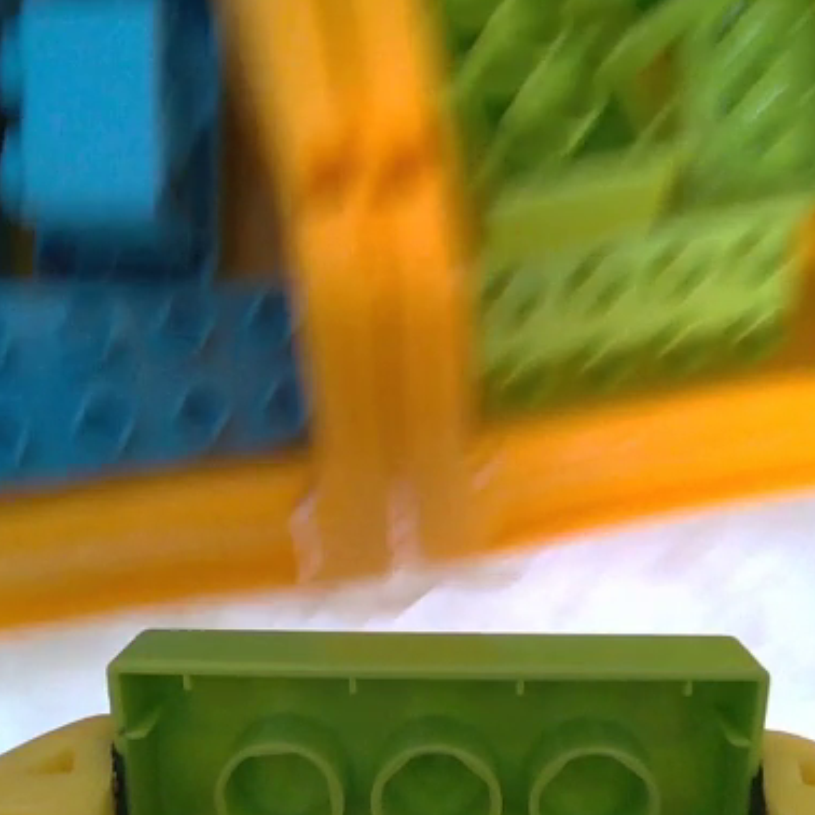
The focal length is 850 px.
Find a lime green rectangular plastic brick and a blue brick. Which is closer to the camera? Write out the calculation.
Lime green rectangular plastic brick: pixel (453, 792), depth ≈ 8.5 cm
Blue brick: pixel (61, 382), depth ≈ 13.7 cm
Depths: 8.5 < 13.7
Closer to the camera: lime green rectangular plastic brick
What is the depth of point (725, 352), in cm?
16.5
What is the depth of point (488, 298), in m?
0.150
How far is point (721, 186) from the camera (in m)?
0.178
